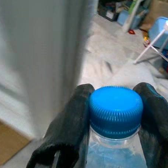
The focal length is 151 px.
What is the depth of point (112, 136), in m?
0.072
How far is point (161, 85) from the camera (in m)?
1.154
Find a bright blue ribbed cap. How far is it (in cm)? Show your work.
Pixel: (116, 109)
Opposite edges: (90, 111), (141, 114)
Apparent span = √((141 - 90)² + (114 - 111)²) = 51 px
Physical span ≈ 2.5 cm
Depth = focal length · physical span / apparent span = 151 · 2.5 / 51 = 7.4 cm
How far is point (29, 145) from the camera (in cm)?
69.1
